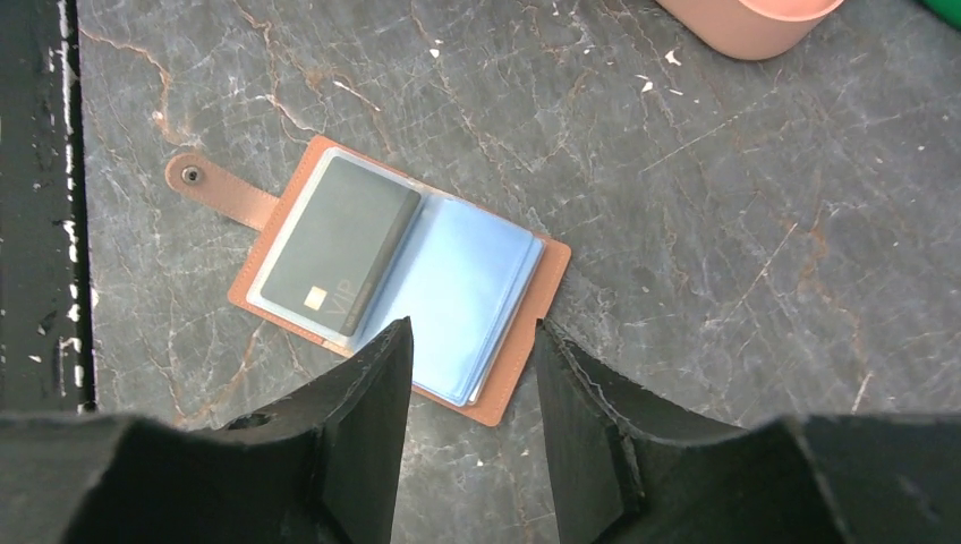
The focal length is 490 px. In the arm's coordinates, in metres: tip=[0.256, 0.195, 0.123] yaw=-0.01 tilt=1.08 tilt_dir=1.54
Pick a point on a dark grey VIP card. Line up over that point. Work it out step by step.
Dark grey VIP card: at (329, 269)
Going straight down, the gripper lands at: (466, 345)
Offset right in the image ≈ -0.071 m
Offset up in the image ≈ 0.039 m
Image right, in the arm's axes = (cos(yaw), sin(yaw)) = (cos(-0.01), sin(-0.01)) = (1.000, -0.010)
Image up, in the arm's axes = (-sin(yaw), cos(yaw)) = (0.010, 1.000)
Move = offset right × image right + offset up × image up = -0.071 × (1.000, -0.010) + 0.039 × (0.010, 1.000) = (-0.071, 0.040) m
Target = tip + move = (0.256, 0.195) + (-0.071, 0.040) = (0.185, 0.235) m
Length of the move = √((-0.071)² + 0.040²) = 0.081 m
Lined up to begin with (within 0.02 m)? 0.081 ≥ 0.02, so no
